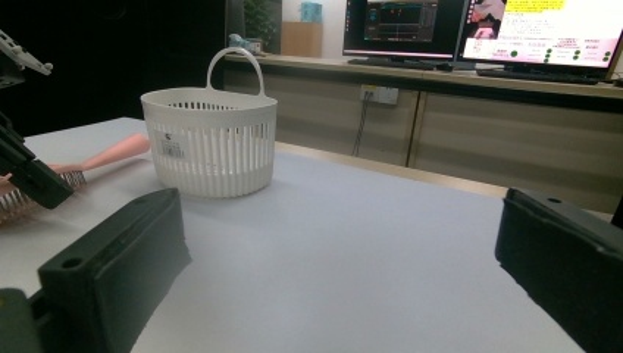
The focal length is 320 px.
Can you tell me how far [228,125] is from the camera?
31.9 centimetres

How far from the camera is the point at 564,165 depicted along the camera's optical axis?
127.8 centimetres

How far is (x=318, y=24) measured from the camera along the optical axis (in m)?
4.017

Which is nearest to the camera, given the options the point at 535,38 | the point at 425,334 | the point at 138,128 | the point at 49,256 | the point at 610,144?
the point at 425,334

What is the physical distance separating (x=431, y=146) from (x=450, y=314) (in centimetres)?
136.3

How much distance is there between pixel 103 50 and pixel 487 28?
1.654 meters

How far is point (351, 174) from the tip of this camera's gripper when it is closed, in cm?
33.5

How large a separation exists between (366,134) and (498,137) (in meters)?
0.570

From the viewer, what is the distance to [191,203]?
1.121 feet

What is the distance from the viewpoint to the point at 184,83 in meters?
1.417

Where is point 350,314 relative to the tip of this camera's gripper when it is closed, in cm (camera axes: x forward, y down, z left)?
(10.2, 8.4, -1.8)

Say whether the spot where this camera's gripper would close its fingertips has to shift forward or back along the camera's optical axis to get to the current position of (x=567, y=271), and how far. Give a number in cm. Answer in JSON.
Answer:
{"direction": "back", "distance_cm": 4.5}

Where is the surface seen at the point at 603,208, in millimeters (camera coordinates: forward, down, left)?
(1276, 127, -1181)

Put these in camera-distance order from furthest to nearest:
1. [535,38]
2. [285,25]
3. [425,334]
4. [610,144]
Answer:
[285,25]
[535,38]
[610,144]
[425,334]

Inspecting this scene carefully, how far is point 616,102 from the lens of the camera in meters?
1.144

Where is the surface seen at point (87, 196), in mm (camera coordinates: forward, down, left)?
(345, 21, 243)

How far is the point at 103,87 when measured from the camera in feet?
4.073

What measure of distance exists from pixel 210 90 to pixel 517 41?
61.50 inches

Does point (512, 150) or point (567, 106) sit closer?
point (567, 106)

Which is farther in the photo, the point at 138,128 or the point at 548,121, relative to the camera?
the point at 548,121

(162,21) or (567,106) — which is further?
(162,21)

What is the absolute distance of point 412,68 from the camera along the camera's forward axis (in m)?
1.486

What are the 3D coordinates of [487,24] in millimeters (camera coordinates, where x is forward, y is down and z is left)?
(1471, -709, -823)

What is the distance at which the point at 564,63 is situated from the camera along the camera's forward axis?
4.529 feet

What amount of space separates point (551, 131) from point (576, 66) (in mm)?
370

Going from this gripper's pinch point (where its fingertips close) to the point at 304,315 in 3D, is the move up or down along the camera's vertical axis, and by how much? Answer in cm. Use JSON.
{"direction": "down", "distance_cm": 8.4}

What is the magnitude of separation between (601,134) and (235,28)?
6.659 ft
